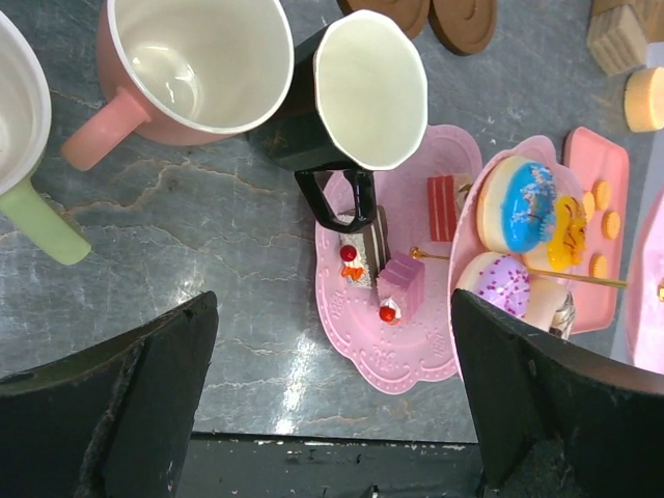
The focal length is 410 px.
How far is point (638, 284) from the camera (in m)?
0.197
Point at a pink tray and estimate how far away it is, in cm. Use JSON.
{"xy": [402, 355], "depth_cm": 40.0}
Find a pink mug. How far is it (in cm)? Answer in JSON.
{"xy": [197, 72], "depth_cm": 26.0}
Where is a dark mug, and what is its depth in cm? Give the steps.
Pixel: (351, 116)
Edges: (301, 189), (398, 28)
Span in the image = sqrt((398 - 301)**2 + (189 - 28)**2) = 188 px
Physical span ~ 11.5 cm
Depth = focal length * physical span / span in the image = 410 * 11.5 / 188 = 25.1 cm
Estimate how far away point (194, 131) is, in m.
0.180
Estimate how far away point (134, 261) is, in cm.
25.7
